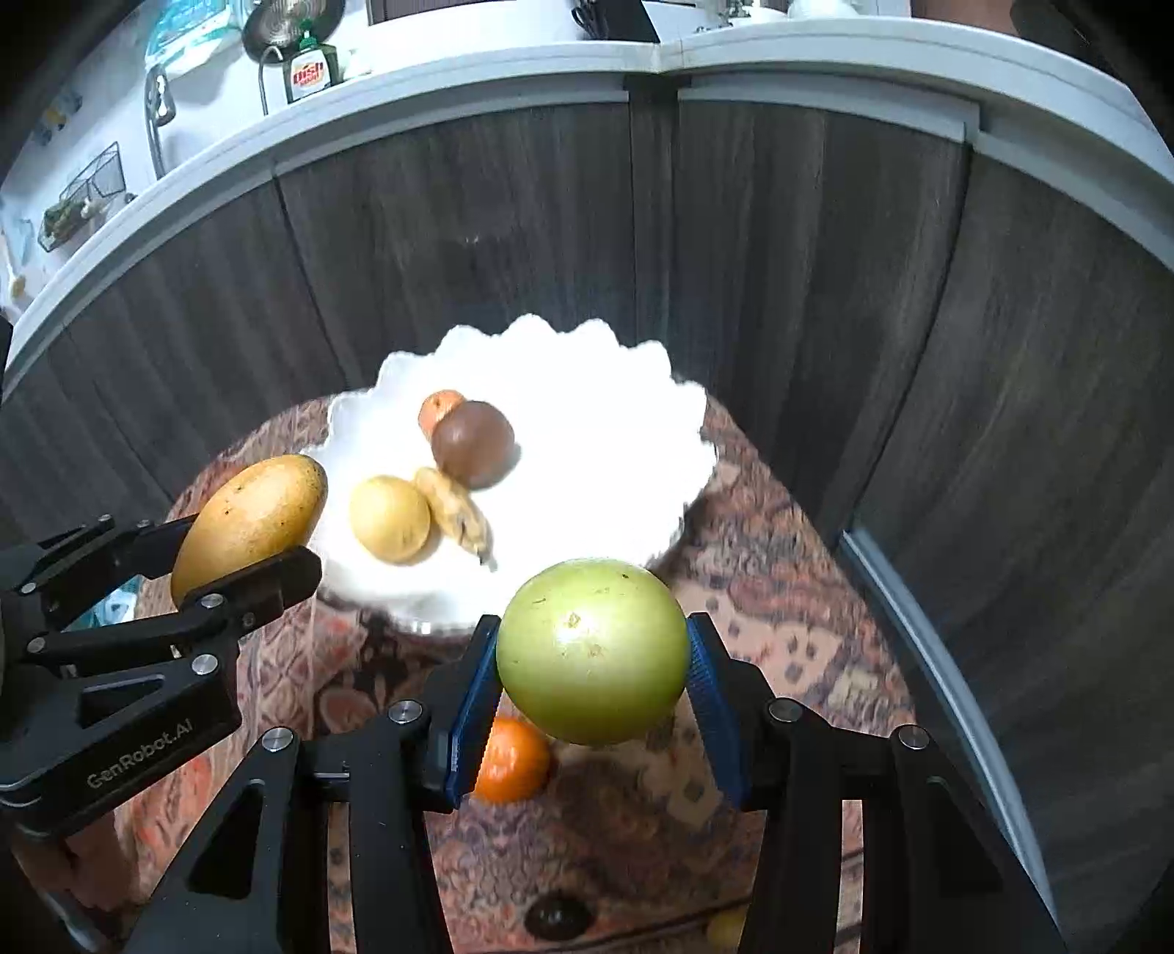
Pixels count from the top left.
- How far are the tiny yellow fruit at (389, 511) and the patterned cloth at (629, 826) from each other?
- I get 21.9 centimeters.
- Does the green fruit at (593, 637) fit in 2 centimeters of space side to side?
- no
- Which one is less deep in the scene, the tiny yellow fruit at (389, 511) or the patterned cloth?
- The patterned cloth is in front.
